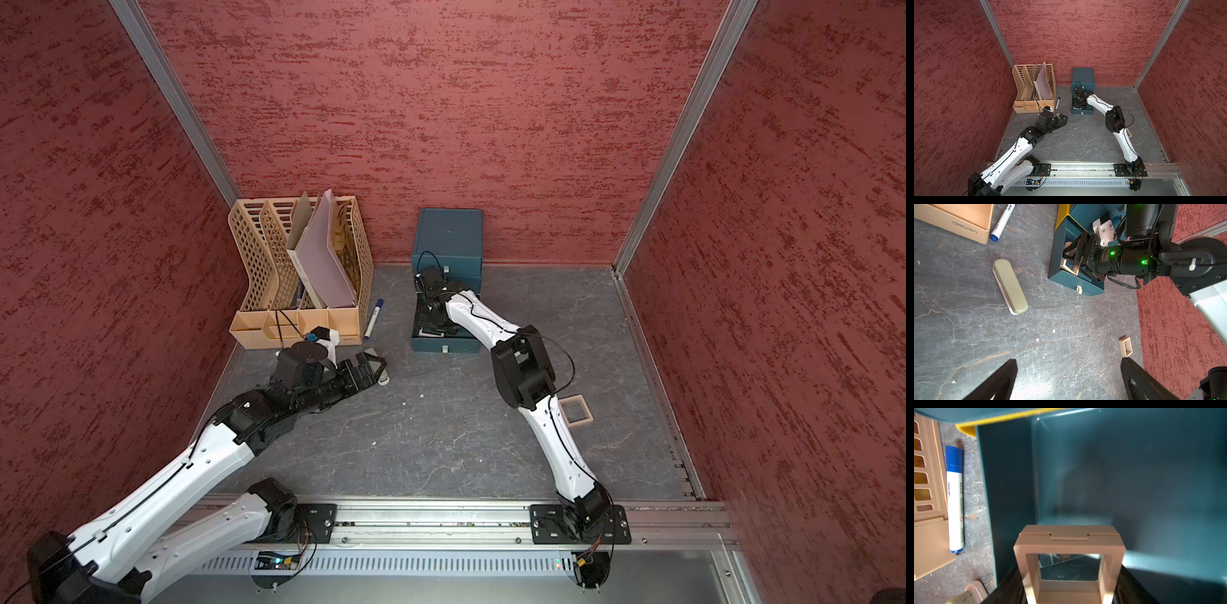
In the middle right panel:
left/right + up/down from the gripper's centerline to the beige-grey oblong block at x=1009, y=286
A rough figure will do. left 11 centimeters / up 2 centimeters
How much more forward travel do the fingers need to be level with the beige-grey oblong block at x=1009, y=286? A rough figure will do. about 14 centimeters
